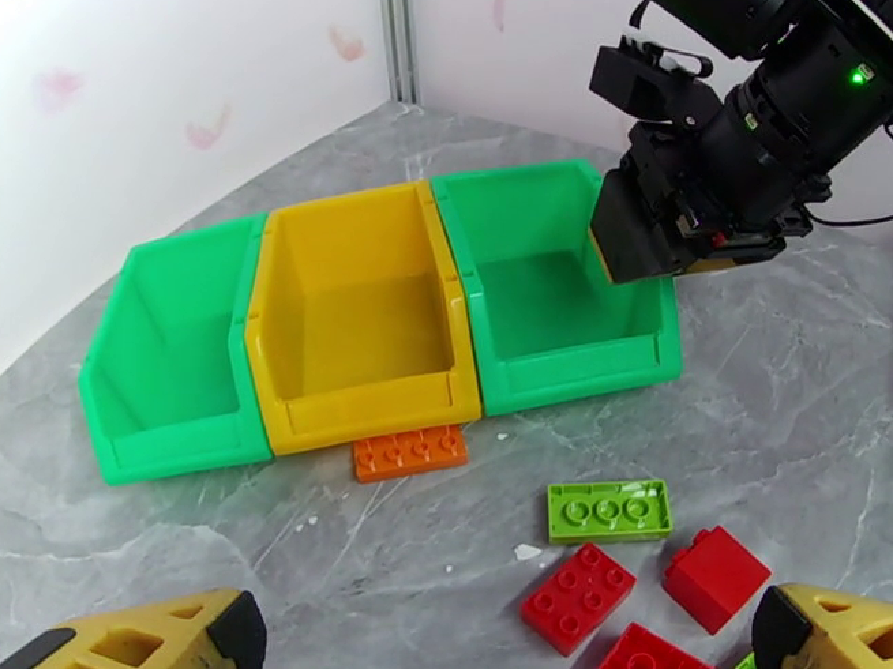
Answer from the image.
In gripper-forward terms, how far away is the lime green brick at pixel (608, 510) from the tips?
A: 0.111 meters
B: 0.160 meters
B
Tell me whether the jaws would still fall short of the yellow bin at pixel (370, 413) once pushed 0.085 meters along their axis.
A: No
B: Yes
B
Estimate depth: the orange brick at pixel (412, 450).
A: 1.257 meters
B: 0.316 meters
C: 0.159 meters
D: 0.630 meters
B
